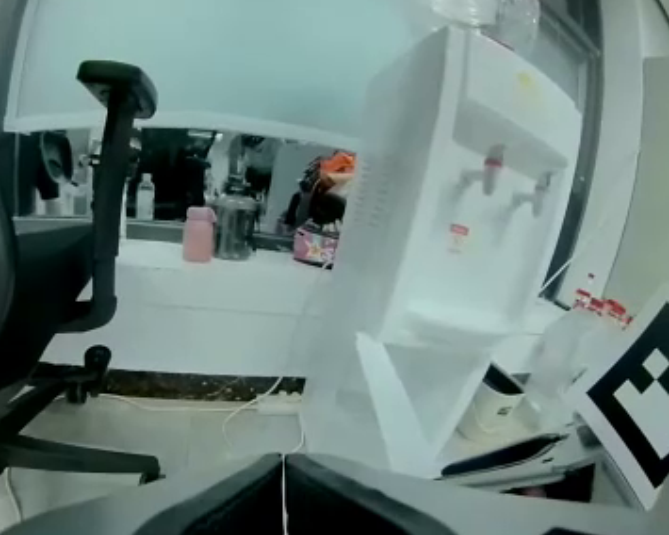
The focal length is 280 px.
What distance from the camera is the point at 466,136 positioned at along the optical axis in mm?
376

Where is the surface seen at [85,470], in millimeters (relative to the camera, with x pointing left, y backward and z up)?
(402, -280, -329)

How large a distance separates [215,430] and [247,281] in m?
0.381

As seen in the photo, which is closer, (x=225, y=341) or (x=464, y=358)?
(x=464, y=358)

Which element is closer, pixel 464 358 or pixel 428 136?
pixel 428 136

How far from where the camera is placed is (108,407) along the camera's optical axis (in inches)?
20.56

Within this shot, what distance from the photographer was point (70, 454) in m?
0.273

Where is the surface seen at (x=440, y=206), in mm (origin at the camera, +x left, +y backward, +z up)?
(-147, -399, 86)

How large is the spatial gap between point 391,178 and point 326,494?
425 millimetres

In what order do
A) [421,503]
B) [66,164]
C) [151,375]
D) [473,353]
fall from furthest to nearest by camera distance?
1. [66,164]
2. [151,375]
3. [473,353]
4. [421,503]

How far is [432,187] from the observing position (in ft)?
1.170

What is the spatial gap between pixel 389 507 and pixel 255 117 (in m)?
0.994

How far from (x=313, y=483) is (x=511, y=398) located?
2.945 feet

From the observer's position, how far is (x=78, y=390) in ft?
1.601

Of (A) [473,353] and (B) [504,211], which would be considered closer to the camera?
(B) [504,211]

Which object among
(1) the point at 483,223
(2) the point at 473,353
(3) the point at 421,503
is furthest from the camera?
(2) the point at 473,353

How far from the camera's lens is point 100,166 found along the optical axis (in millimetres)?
270

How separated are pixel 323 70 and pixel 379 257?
2.560ft

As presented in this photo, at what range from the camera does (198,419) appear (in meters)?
0.594

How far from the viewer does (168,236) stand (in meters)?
0.789

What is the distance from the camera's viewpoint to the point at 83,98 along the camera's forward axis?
0.629 meters

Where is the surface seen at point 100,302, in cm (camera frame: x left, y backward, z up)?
(29.0, -28.0, -3.5)

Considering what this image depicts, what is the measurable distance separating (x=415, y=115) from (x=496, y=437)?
3.114 ft
